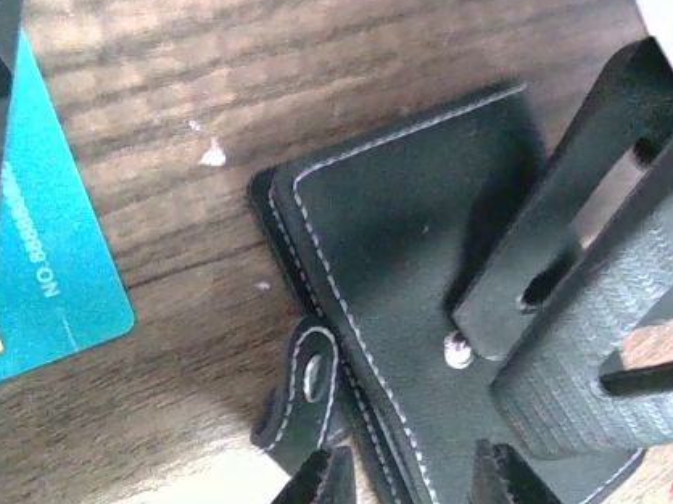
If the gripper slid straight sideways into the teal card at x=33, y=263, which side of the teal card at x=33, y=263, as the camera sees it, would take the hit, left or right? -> right
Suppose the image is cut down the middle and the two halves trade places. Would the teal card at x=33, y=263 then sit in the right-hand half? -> yes
